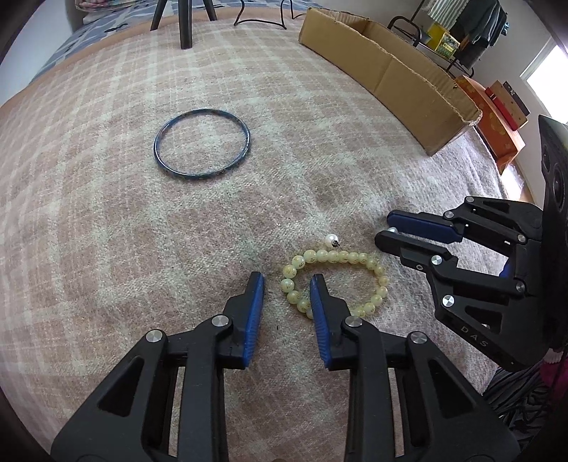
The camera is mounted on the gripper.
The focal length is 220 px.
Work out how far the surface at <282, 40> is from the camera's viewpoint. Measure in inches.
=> That's 9.2 in.
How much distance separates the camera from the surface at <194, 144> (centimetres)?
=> Roughly 13.8 cm from the viewpoint.
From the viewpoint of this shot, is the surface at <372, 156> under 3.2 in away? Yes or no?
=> no
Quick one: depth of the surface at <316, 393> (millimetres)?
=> About 99 mm from the camera.
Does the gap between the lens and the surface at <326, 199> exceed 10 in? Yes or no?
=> no
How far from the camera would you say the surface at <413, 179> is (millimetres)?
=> It's 174 mm away.
